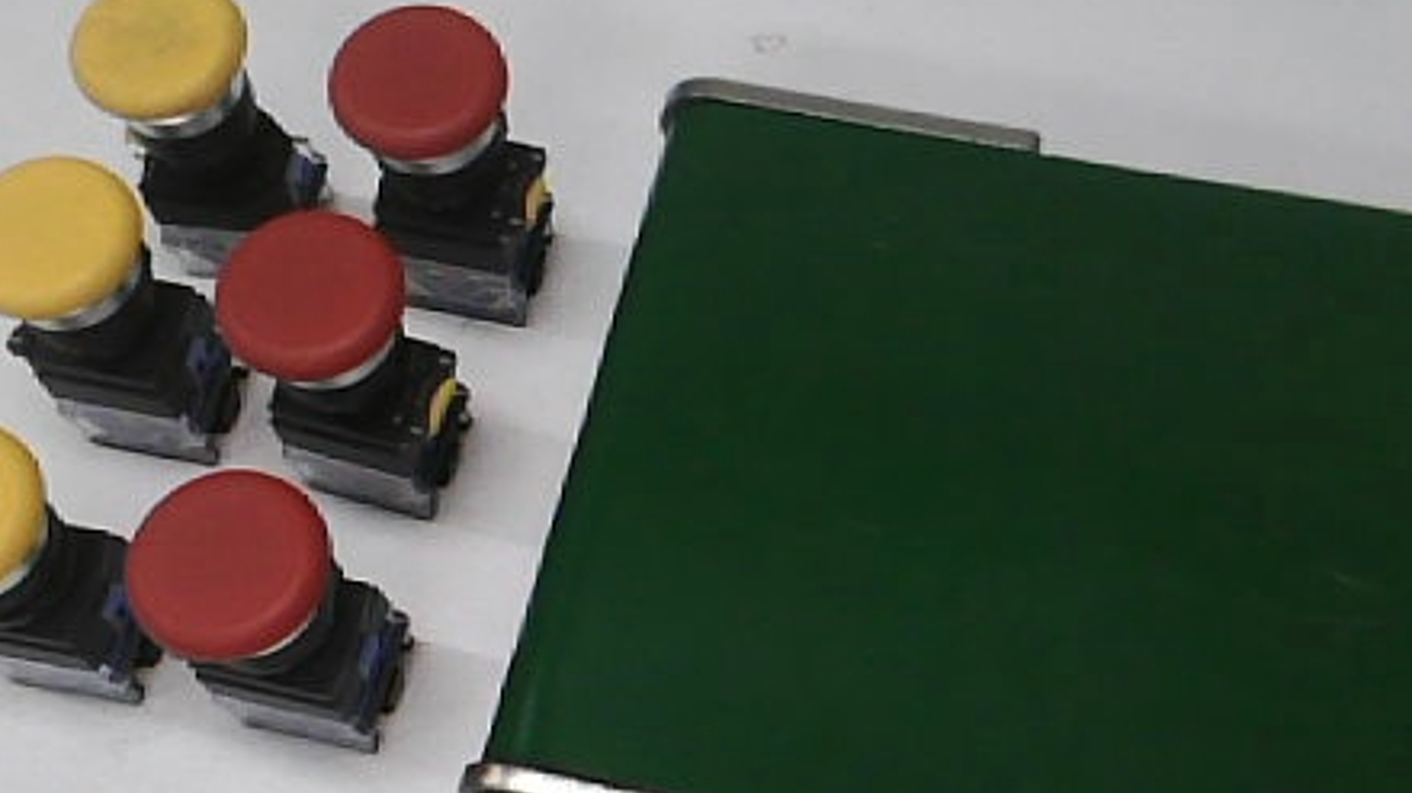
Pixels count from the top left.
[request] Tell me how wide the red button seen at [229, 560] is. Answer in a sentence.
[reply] The breadth of the red button seen at [229, 560] is about 3.8 cm.
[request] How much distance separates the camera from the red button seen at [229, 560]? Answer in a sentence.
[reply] The distance between the lens and the red button seen at [229, 560] is 29.4 cm.
